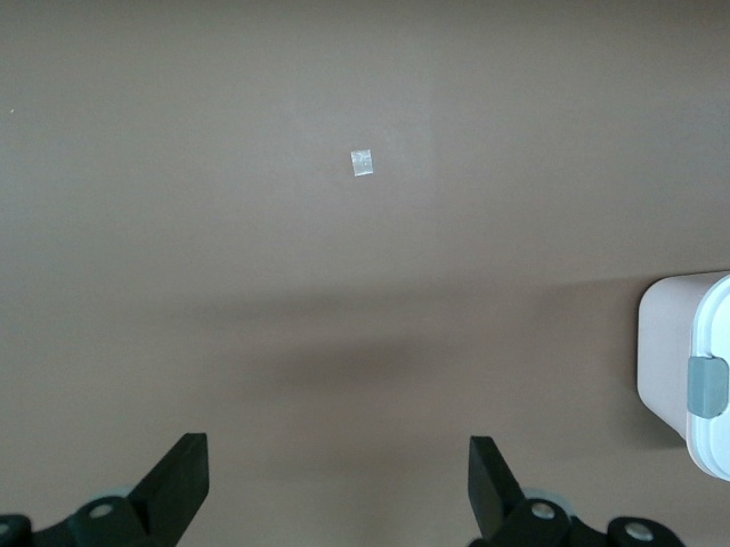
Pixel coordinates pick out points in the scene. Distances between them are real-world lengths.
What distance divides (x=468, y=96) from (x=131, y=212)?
1.480 ft

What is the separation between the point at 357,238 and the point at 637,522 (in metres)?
0.493

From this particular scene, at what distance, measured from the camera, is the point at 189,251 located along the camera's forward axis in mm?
572

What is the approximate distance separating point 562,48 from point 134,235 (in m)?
0.592

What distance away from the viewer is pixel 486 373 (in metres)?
0.614

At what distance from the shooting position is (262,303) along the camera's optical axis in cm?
58.7

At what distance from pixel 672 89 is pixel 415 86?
0.330 m

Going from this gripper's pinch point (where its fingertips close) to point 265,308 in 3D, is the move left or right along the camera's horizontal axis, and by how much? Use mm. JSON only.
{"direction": "left", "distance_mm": 127}

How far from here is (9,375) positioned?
0.590m

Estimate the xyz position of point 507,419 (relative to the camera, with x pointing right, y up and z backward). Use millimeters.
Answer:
(197, -201, -626)

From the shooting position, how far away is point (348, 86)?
545 millimetres

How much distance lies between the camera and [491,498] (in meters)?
0.123

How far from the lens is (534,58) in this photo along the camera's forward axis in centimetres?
54.7

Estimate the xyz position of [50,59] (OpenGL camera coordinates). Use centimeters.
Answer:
(-38.1, 26.3, -52.6)

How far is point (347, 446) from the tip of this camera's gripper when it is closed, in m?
0.494

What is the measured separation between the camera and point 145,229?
0.565m

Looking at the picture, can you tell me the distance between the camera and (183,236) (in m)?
0.569

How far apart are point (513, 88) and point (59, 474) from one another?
0.808 metres

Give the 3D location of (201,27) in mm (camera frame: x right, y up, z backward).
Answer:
(-201, 302, -528)

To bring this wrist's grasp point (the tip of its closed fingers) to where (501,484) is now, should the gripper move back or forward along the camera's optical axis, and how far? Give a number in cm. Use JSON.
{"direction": "back", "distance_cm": 4.5}

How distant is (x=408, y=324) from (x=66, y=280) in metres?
0.453

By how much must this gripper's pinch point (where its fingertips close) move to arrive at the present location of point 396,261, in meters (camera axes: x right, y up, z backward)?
(0.047, 0.085, -0.420)
